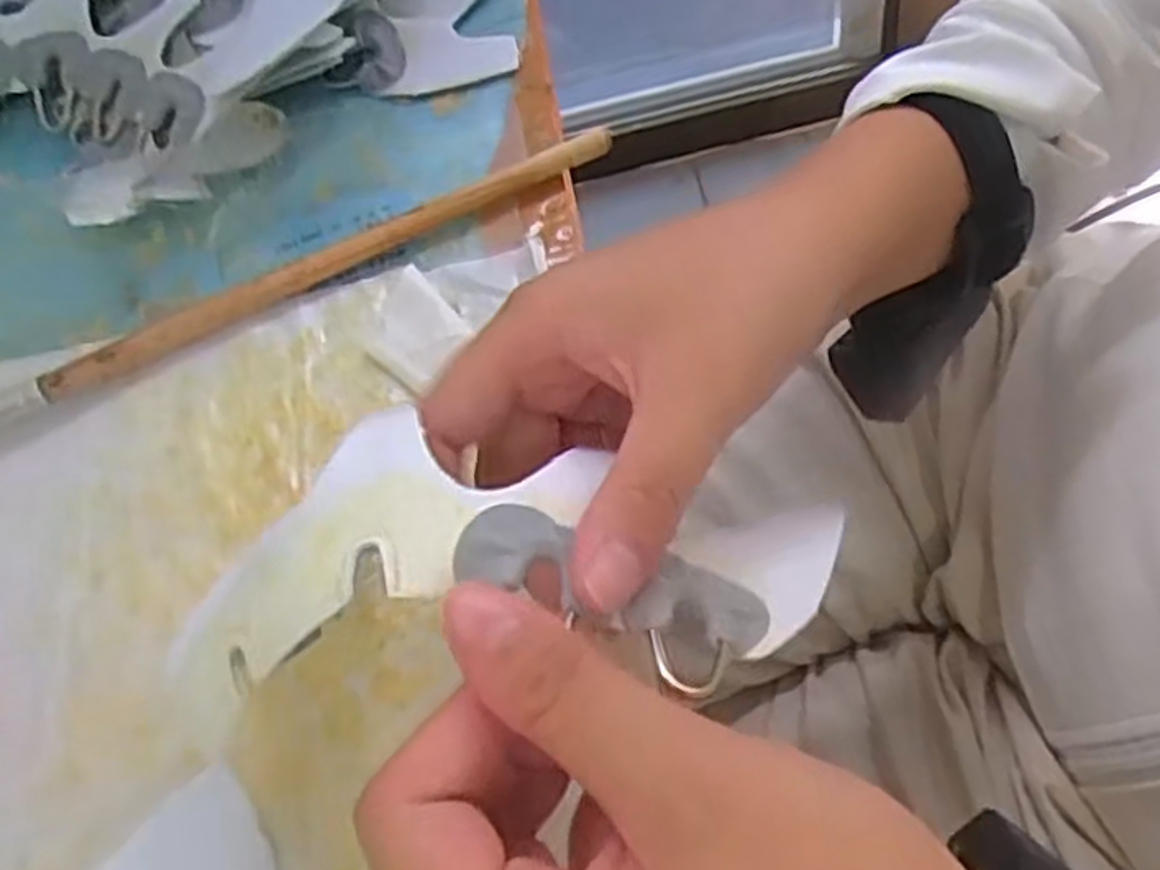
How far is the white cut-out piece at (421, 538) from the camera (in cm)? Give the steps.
Edge pixels: (182, 628), (844, 520)
Physical span ≈ 15.2 cm
Span in pixels = √((844 - 182)² + (628 - 520)²) = 671 px
Focal length ≈ 960 px
Depth = focal length × physical span / span in pixels = 960 × 15.2 / 671 = 21.7 cm
